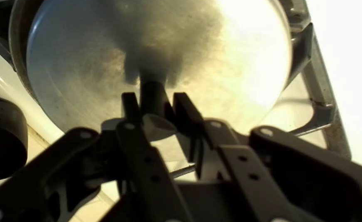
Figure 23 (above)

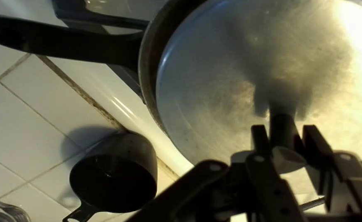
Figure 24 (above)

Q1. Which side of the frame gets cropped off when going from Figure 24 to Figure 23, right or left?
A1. left

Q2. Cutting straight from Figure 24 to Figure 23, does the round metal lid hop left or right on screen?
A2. left

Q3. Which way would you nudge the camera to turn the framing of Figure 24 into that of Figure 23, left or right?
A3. right

